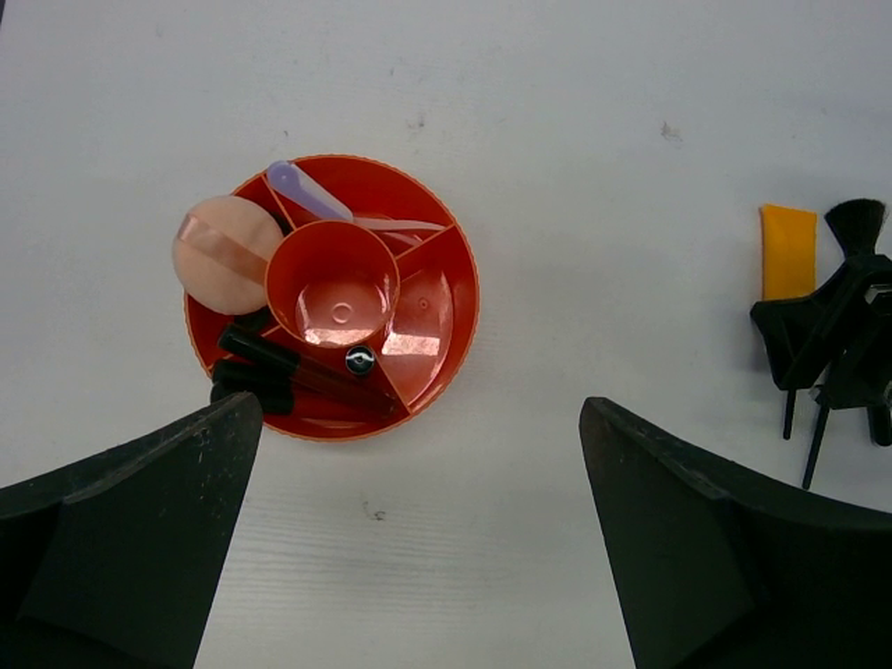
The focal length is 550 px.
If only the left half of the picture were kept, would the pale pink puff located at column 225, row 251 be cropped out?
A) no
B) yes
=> A
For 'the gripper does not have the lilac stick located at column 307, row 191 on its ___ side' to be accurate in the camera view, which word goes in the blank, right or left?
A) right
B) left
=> A
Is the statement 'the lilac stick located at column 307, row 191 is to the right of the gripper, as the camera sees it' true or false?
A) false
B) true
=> A
